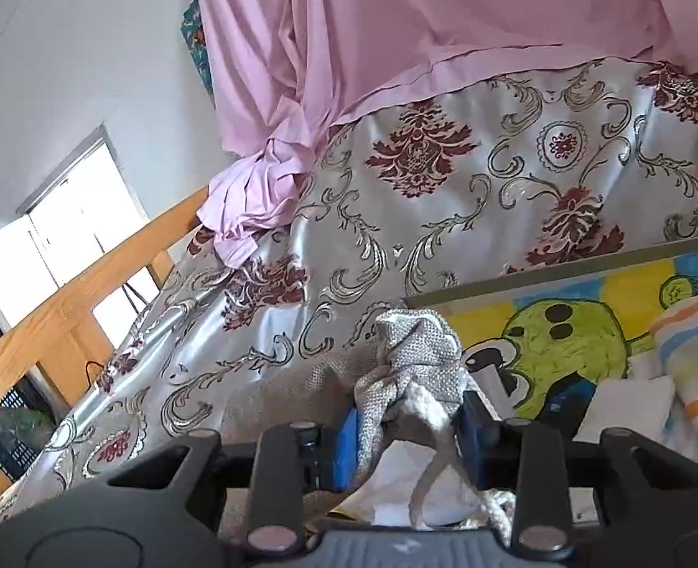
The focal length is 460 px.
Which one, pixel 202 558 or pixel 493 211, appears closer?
pixel 202 558

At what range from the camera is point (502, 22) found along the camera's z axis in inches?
28.86

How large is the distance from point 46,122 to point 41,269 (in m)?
0.732

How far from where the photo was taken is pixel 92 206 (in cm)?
157.8

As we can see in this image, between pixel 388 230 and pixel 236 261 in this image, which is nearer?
pixel 388 230

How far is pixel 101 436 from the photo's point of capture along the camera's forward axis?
0.383 m

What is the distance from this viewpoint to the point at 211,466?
8.1 cm

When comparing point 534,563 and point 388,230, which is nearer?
point 534,563

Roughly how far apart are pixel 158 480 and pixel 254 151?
1.059m

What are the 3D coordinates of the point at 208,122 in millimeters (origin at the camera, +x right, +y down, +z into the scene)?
(-404, -448, 1201)

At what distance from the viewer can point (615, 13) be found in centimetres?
62.6

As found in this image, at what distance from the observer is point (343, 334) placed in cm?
48.9

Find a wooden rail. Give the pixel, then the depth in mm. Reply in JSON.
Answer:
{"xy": [61, 309], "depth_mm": 546}

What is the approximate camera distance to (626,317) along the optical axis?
0.323 m

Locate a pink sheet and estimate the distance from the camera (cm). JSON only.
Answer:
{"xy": [466, 16], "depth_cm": 75.3}

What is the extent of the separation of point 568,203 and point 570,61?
27.9 centimetres

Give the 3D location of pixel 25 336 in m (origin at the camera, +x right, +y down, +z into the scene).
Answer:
(-0.423, 0.063, 0.487)

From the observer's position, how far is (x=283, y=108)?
96.0cm

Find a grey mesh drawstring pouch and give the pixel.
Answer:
(416, 352)

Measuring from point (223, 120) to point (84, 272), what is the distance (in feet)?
2.016
